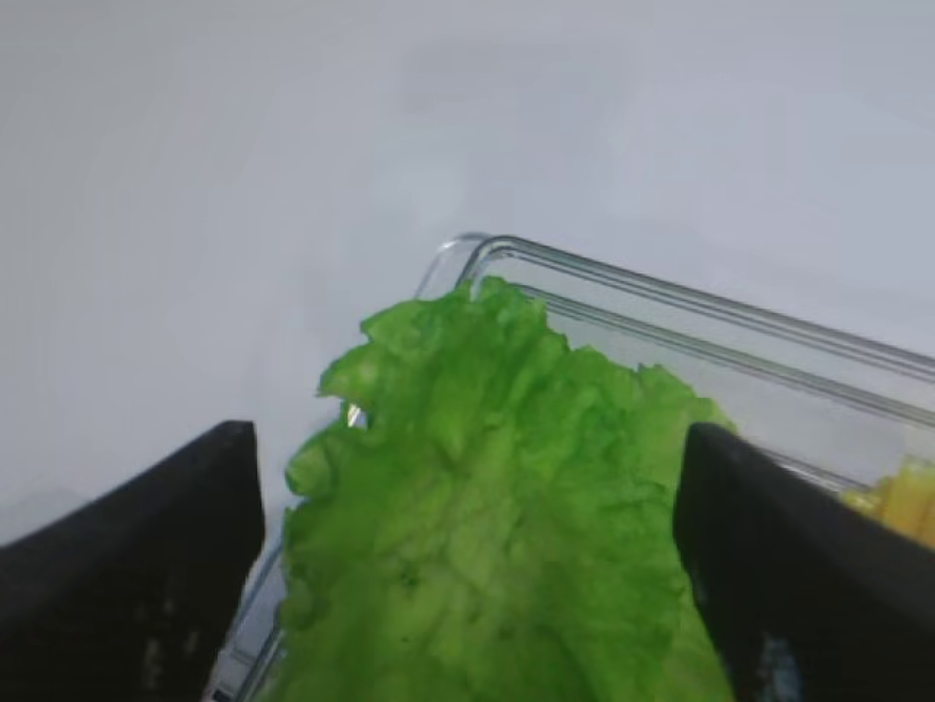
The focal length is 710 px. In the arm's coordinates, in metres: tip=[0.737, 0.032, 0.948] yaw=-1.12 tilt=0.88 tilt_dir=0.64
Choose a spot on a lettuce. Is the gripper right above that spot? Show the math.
Lettuce: pixel (482, 549)
Spot straight below the gripper: (515, 534)
Error right in the image ≈ -0.006 m
Error up in the image ≈ -0.004 m
Image right, in the arm's axes = (cos(yaw), sin(yaw)) = (cos(-1.12), sin(-1.12)) = (0.436, -0.900)
Image up, in the arm's axes = (-sin(yaw), cos(yaw)) = (0.900, 0.436)
Move = error right · image right + error up · image up = -0.006 · (0.436, -0.900) + (-0.004) · (0.900, 0.436) = (-0.006, 0.004) m
Target = tip + move = (0.737, 0.032) + (-0.006, 0.004) = (0.731, 0.036) m
Length of the move = √((-0.006)² + 0.004²) = 0.007 m
Lined up (within 0.02 m)? 0.007 < 0.02, so yes
